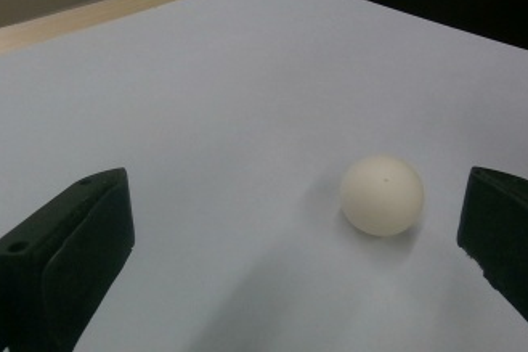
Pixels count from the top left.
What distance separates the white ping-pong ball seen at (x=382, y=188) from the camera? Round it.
It's roughly 16 cm from the lens.
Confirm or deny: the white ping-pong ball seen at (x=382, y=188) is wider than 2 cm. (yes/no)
Yes.
